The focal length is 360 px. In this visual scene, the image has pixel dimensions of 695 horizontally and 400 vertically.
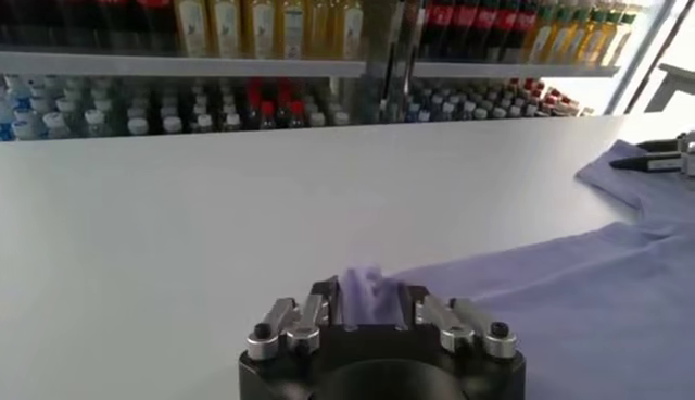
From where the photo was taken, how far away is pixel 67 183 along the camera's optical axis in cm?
27.7

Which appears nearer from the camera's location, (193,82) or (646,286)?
(646,286)

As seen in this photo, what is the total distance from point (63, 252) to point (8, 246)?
33 millimetres

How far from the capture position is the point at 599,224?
331 millimetres

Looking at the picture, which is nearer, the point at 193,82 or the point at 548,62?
the point at 193,82

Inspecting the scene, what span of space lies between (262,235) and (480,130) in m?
0.328

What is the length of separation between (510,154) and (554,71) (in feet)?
3.118

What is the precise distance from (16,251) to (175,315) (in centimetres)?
11.5

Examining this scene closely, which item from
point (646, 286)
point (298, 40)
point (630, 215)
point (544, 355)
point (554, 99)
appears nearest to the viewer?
point (544, 355)

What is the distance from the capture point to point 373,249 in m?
0.265

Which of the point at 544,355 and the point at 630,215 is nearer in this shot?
the point at 544,355

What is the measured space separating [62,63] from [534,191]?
86.5 cm

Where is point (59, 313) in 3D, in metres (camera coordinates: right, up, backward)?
(-0.157, -0.058, -0.193)

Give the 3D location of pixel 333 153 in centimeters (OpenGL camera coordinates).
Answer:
(-1.4, 5.3, -36.6)

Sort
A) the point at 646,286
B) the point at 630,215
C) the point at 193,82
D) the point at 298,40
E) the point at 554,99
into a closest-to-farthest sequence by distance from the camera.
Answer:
1. the point at 646,286
2. the point at 630,215
3. the point at 298,40
4. the point at 193,82
5. the point at 554,99

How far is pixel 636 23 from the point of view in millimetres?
1198

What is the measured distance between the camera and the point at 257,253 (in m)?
0.246

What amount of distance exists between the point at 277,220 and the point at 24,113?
0.870m

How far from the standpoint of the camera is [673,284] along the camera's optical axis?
27.4 cm

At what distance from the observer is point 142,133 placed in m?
0.825

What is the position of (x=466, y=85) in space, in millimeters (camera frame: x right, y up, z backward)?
(442, 447, -1329)

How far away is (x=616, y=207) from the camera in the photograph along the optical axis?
360mm

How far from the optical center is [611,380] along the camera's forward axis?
0.202 meters
